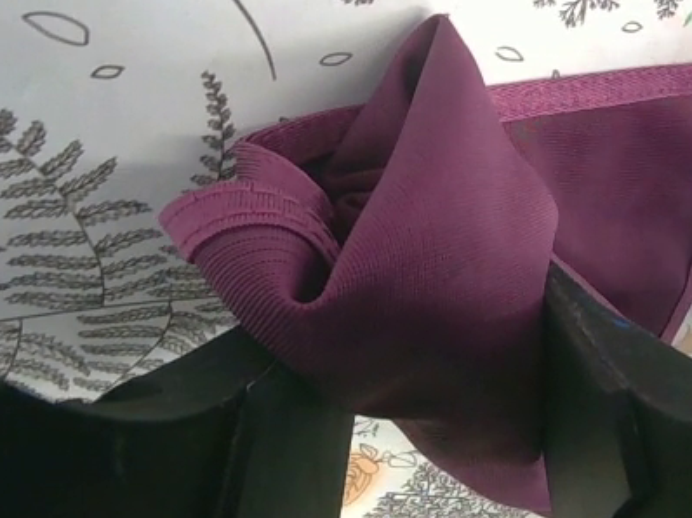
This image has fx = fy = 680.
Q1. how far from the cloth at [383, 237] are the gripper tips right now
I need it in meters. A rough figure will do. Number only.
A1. 0.05

